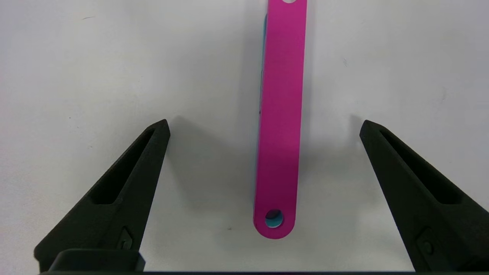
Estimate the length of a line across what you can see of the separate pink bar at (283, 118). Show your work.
True span ≈ 2.0 cm
Opposite edges: (259, 117), (301, 120)
Apparent span = √((301 − 259)² + (120 − 117)²) = 42 px
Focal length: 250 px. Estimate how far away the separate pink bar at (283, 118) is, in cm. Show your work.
Distance from the camera = focal length × true span / apparent span = 250 × 2.0 / 42 = 11.9 cm
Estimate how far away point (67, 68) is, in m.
0.128
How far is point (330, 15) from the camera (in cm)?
14.1
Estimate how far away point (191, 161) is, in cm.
12.8
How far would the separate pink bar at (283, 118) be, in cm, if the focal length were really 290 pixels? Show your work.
Distance from the camera = focal length × true span / apparent span = 290 × 2.0 / 42 = 13.8 cm
